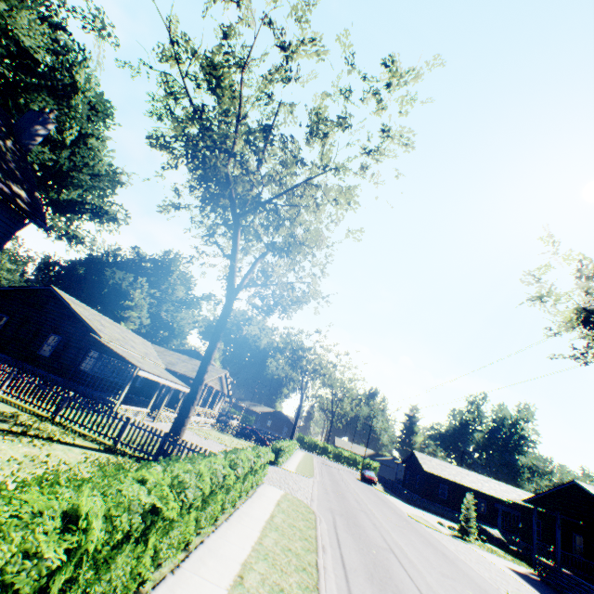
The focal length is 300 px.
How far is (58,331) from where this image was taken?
21906 mm

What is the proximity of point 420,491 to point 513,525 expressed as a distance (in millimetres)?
11594

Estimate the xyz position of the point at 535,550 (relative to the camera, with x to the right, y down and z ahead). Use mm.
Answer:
(18470, 19618, 22953)

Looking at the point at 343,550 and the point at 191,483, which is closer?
the point at 191,483

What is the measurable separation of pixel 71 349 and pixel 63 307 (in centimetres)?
372

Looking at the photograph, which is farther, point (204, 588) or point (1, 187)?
point (1, 187)

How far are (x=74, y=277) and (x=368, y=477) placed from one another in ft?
201

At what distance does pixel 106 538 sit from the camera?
3797 mm

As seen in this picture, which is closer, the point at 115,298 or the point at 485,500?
the point at 485,500

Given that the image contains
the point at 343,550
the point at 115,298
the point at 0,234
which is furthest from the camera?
the point at 115,298

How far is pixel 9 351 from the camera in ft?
70.3

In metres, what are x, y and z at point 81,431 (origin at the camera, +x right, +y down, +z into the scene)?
(-10.02, 6.23, 13.80)

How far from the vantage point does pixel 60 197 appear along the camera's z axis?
4178cm

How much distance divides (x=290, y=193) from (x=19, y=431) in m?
14.6

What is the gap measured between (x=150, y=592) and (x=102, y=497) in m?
2.78

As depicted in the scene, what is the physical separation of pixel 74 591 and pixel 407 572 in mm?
12806

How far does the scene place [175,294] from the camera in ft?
219

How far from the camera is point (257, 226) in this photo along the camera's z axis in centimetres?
2448

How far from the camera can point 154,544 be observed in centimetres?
496

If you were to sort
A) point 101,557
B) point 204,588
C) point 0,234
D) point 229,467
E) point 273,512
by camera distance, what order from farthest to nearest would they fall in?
point 273,512 → point 0,234 → point 229,467 → point 204,588 → point 101,557

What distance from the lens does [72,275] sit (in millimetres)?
56531

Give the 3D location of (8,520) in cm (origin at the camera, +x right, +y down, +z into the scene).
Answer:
(-282, 218, 290)

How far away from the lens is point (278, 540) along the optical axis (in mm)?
9445
